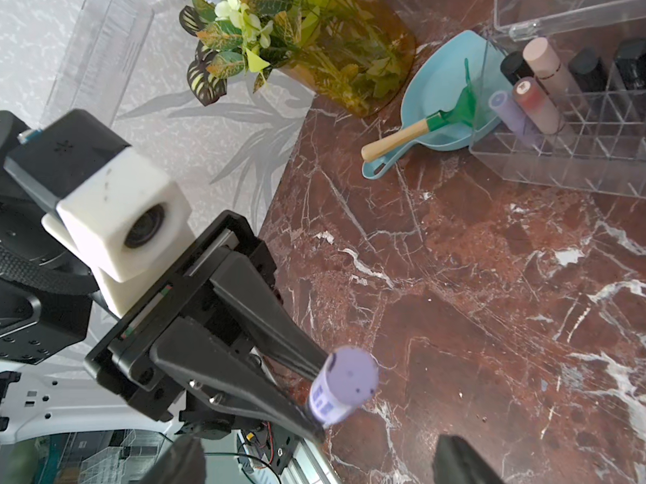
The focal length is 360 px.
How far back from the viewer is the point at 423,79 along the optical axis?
502 millimetres

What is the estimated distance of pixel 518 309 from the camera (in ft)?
1.140

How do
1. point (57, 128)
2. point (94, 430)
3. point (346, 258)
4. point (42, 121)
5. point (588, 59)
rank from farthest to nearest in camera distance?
point (42, 121), point (346, 258), point (94, 430), point (588, 59), point (57, 128)

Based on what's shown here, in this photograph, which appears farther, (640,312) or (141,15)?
(141,15)

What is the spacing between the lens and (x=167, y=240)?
0.144 m

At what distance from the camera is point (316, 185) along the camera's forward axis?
0.654m

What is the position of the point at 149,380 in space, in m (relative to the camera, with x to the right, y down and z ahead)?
(-0.081, 0.060, 0.169)

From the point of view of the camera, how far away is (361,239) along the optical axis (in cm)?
53.2

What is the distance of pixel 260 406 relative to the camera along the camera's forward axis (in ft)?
0.508

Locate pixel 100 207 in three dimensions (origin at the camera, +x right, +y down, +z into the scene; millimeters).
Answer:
(-69, -10, 112)

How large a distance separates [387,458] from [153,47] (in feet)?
2.297

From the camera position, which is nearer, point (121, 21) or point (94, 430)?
point (94, 430)

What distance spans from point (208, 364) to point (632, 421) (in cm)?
30.7

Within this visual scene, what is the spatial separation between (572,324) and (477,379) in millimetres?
97

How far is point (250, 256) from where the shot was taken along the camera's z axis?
208 mm

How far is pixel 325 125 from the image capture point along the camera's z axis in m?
0.684

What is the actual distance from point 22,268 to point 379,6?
0.508 metres
